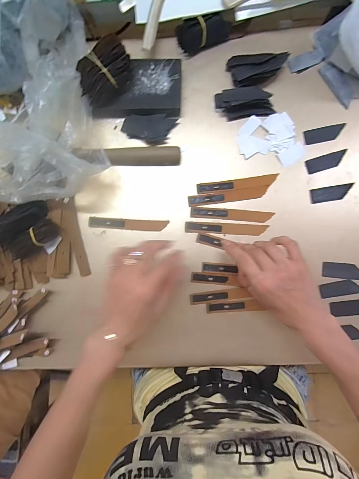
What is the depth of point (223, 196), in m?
0.375
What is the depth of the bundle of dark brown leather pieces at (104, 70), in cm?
35.5
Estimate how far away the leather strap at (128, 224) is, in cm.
38.0
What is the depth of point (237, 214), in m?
0.376
